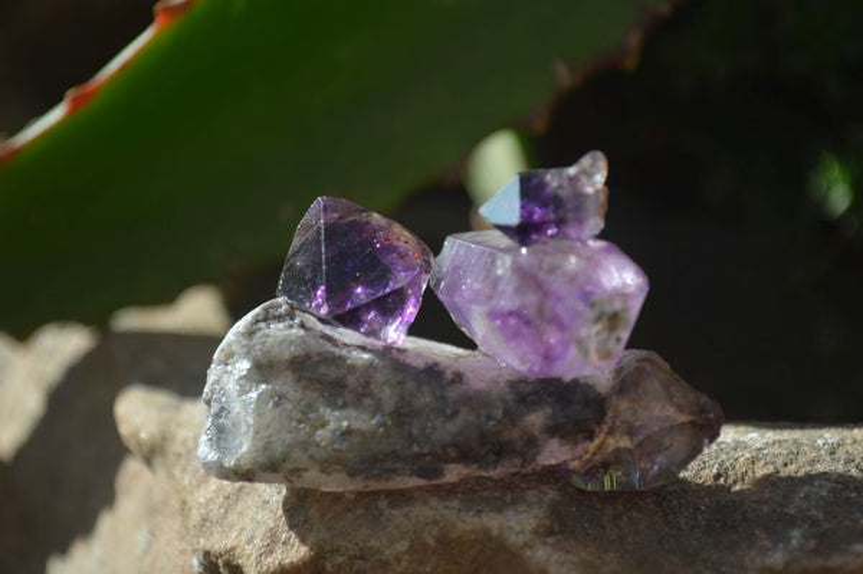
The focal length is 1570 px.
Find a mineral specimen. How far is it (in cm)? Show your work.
Position in the image: (432, 415)
Opposite edges: (207, 397), (717, 432)
Span in the image = √((717 - 207)² + (432 - 397)²) = 511 px
Real span ≈ 5.9 cm
Distance = focal length · real span / span in the image = 1570 · 5.9 / 511 = 18.1 cm
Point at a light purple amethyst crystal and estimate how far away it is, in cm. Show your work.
Position in the image: (541, 299)
Opposite edges: (432, 276), (633, 320)
Span in the image = √((633 - 432)² + (320 - 276)²) = 206 px
Real span ≈ 2.3 cm
Distance = focal length · real span / span in the image = 1570 · 2.3 / 206 = 17.5 cm
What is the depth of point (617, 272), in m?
0.177
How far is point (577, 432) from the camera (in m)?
0.181
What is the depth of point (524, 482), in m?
0.188
